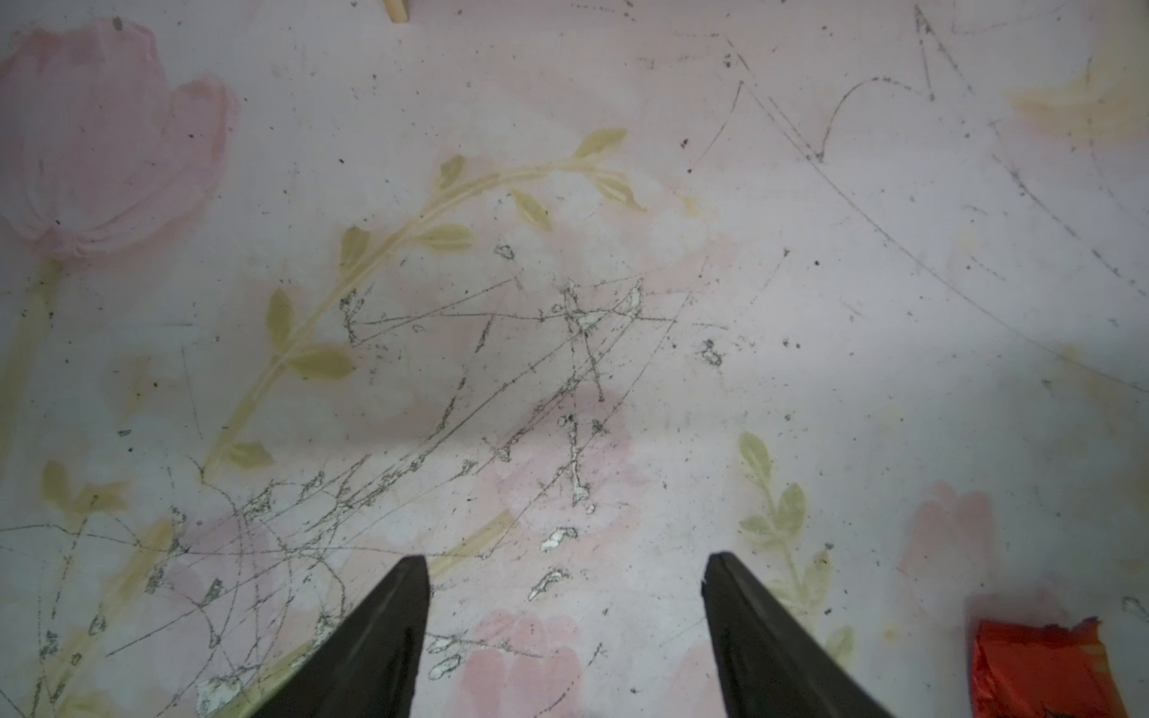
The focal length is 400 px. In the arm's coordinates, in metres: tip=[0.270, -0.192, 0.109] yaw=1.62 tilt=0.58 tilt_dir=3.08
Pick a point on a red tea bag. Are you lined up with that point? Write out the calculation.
Red tea bag: at (1039, 671)
Where the gripper would land: (553, 487)
Gap right in the image ≈ 0.217 m
Gap up in the image ≈ -0.075 m
Image right, in the arm's axes = (cos(yaw), sin(yaw)) = (cos(1.62), sin(1.62)) = (-0.049, 0.999)
Image up, in the arm's axes = (-sin(yaw), cos(yaw)) = (-0.999, -0.049)
Move = gap right × image right + gap up × image up = 0.217 × (-0.049, 0.999) + (-0.075) × (-0.999, -0.049) = (0.064, 0.220) m
Target = tip + move = (0.270, -0.192) + (0.064, 0.220) = (0.334, 0.028) m
Distance to move = √(0.064² + 0.220²) = 0.229 m
Lined up (within 0.02 m)? 0.229 ≥ 0.02, so no
